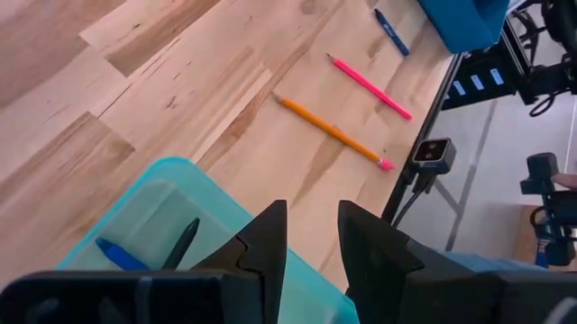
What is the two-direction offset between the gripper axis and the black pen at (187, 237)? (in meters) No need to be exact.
0.10 meters left / 0.09 meters down
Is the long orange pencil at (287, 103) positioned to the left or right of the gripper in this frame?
Left
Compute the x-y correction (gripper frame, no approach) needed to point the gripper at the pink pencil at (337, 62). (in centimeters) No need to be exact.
5 centimeters right / 5 centimeters up
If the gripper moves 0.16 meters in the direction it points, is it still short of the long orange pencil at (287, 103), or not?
Yes
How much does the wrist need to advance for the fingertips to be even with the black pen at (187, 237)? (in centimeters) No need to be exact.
12 centimeters
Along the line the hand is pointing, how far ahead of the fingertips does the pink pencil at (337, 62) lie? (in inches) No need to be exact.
12 inches
